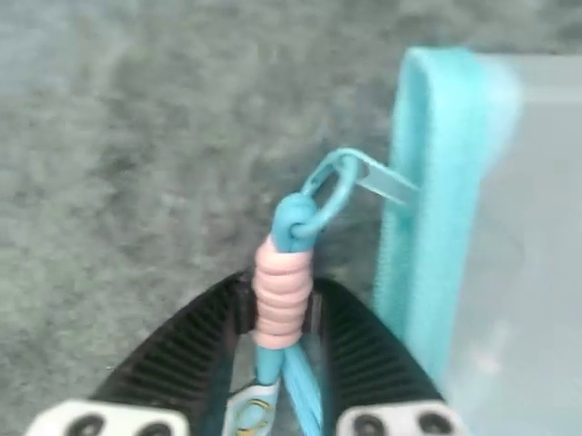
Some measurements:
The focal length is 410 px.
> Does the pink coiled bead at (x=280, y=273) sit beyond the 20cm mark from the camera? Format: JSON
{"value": false}
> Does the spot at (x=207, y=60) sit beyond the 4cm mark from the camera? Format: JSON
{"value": true}
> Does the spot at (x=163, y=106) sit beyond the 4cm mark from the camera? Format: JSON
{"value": true}
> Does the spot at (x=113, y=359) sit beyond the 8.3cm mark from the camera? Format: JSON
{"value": true}
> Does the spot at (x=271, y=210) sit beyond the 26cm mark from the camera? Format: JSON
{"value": false}
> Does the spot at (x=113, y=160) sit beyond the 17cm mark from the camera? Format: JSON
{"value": false}
